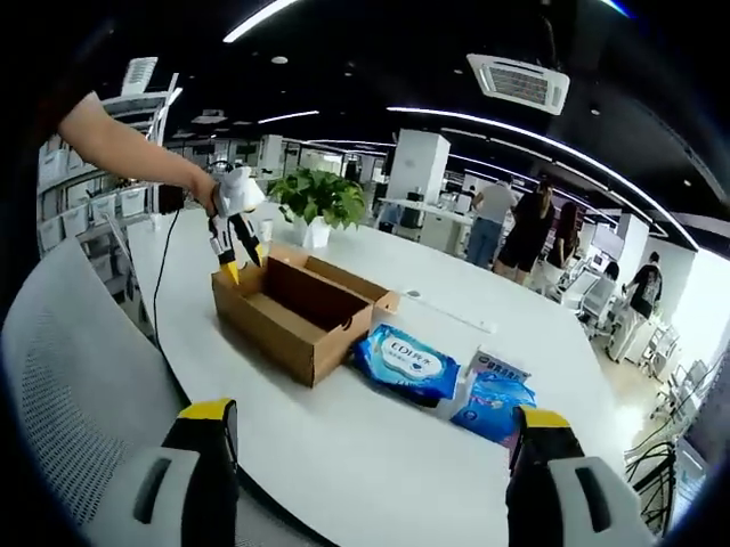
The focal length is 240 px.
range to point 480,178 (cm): 514.1
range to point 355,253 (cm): 91.9
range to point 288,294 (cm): 50.9
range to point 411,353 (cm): 39.9
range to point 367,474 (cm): 22.9
